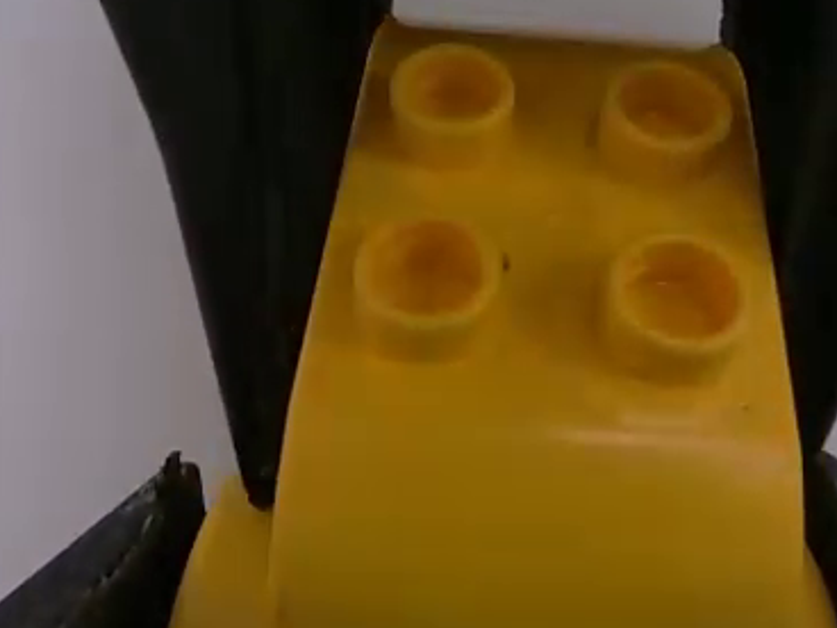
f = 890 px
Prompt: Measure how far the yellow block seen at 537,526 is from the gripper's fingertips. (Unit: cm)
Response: around 4.1 centimetres

